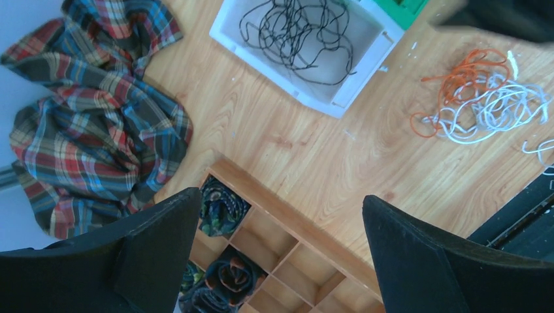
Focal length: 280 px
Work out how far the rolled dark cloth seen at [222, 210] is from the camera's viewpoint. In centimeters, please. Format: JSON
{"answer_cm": 41.7}

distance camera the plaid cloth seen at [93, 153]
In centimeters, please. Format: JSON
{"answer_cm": 42.7}

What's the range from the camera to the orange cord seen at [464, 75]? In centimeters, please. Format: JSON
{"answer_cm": 32.7}

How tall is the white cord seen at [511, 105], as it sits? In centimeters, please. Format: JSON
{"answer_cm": 2.6}

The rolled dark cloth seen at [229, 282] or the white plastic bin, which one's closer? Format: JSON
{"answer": "white plastic bin"}

